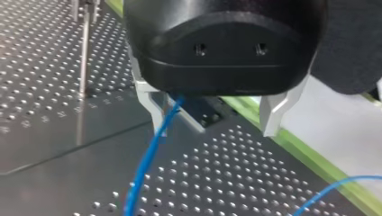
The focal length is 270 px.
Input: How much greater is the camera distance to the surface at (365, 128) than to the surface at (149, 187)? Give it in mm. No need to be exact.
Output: 267 mm
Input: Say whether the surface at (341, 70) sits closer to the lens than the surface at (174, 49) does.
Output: no
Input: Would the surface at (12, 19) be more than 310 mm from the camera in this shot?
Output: yes
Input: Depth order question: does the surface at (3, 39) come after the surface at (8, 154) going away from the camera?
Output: yes
